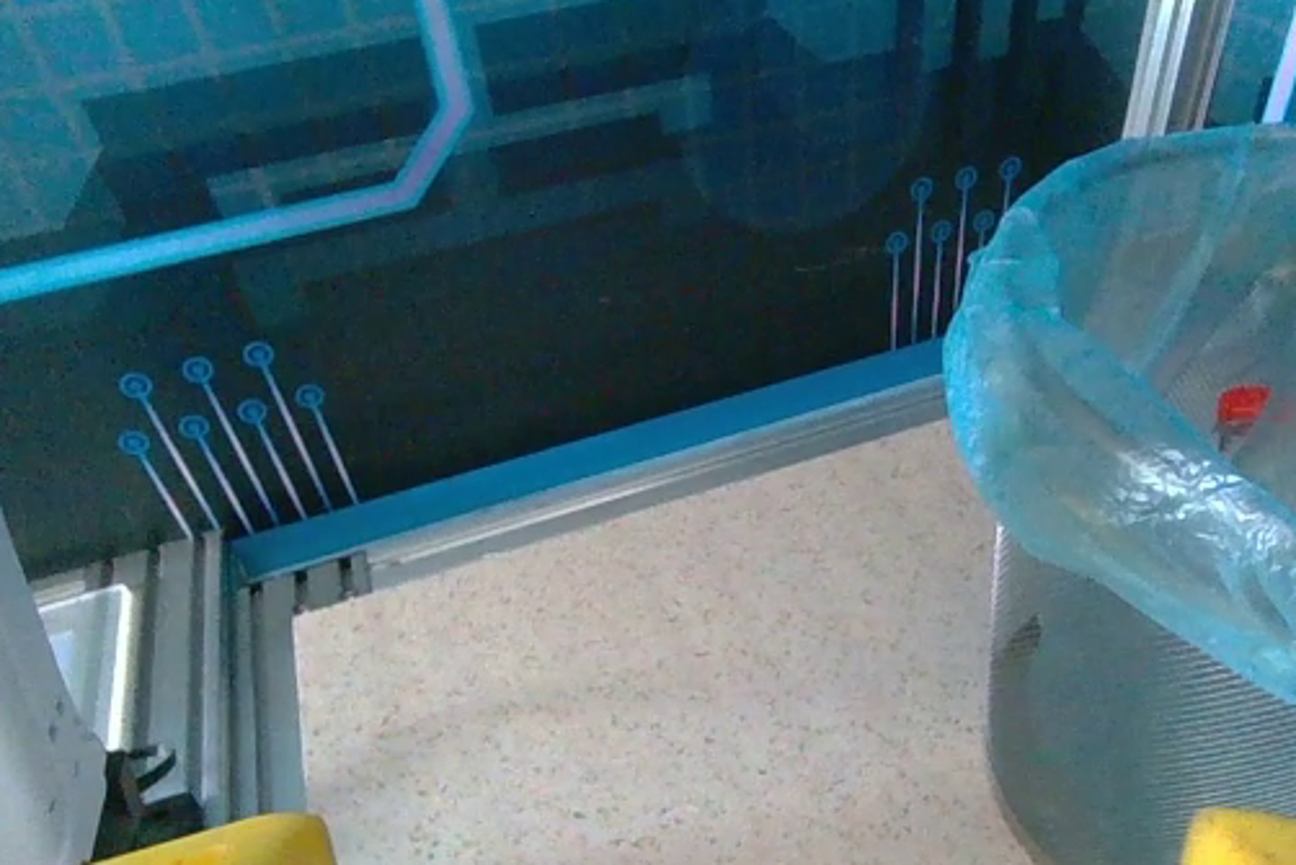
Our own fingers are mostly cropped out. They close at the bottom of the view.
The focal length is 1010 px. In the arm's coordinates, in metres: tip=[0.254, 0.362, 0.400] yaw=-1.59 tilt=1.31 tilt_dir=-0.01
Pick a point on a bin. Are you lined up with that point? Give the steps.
Bin: at (1124, 737)
Spot straight below the gripper: below the picture
Offset right in the picture ≈ 0.131 m
Offset up in the picture ≈ 0.177 m
Picture right, in the arm's axes = (cos(yaw), sin(yaw)) = (cos(-1.59), sin(-1.59)) = (-0.019, -1.000)
Picture up, in the arm's axes = (-sin(yaw), cos(yaw)) = (1.000, -0.019)
Move = offset right * picture right + offset up * picture up = 0.131 * (-0.019, -1.000) + 0.177 * (1.000, -0.019) = (0.175, -0.134) m
New position = tip + move = (0.254, 0.362) + (0.175, -0.134) = (0.429, 0.228) m
Distance to move = sqrt(0.175^2 + (-0.134)^2) = 0.220 m
Lined up (within 0.02 m)? 0.220 >= 0.02, so no
